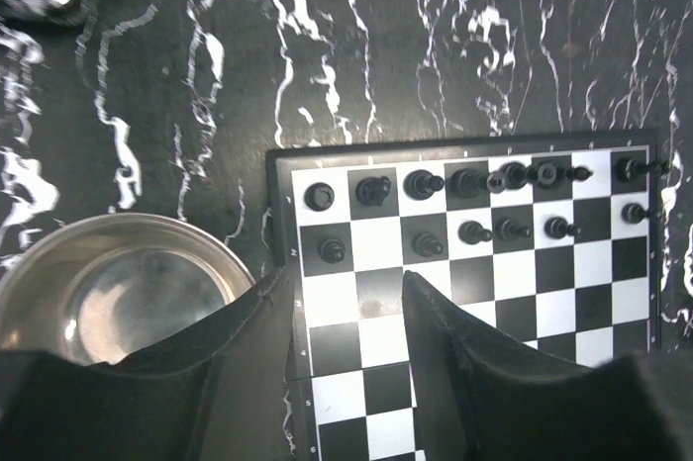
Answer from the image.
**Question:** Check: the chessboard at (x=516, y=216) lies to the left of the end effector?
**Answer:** no

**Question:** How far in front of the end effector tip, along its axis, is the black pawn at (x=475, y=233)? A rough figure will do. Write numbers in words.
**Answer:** three inches

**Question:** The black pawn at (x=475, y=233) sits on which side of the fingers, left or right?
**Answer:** right

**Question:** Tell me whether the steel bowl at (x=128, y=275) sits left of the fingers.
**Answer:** yes

